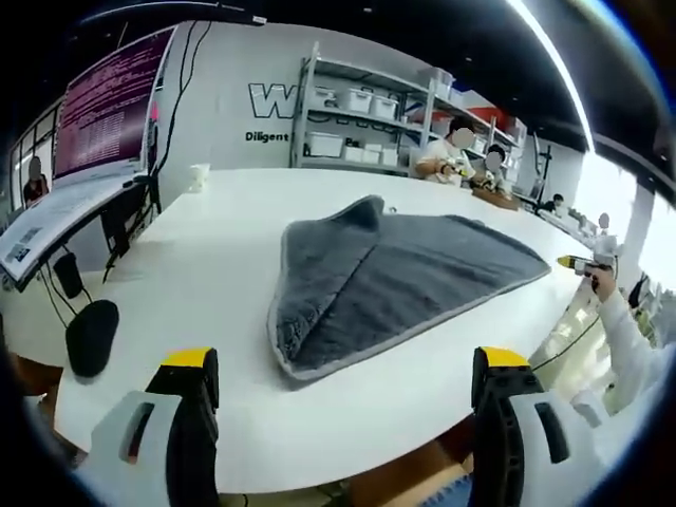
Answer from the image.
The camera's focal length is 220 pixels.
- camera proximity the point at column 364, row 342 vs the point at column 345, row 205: the point at column 364, row 342
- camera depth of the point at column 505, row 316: 24.6 centimeters
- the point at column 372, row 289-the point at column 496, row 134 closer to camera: the point at column 372, row 289
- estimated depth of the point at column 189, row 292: 21.6 centimeters
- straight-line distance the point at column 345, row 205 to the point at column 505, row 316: 45.7 centimeters
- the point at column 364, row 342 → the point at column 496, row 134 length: 469.6 centimeters
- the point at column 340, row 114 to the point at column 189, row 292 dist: 284.2 centimeters
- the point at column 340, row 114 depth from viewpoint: 242.6 centimeters
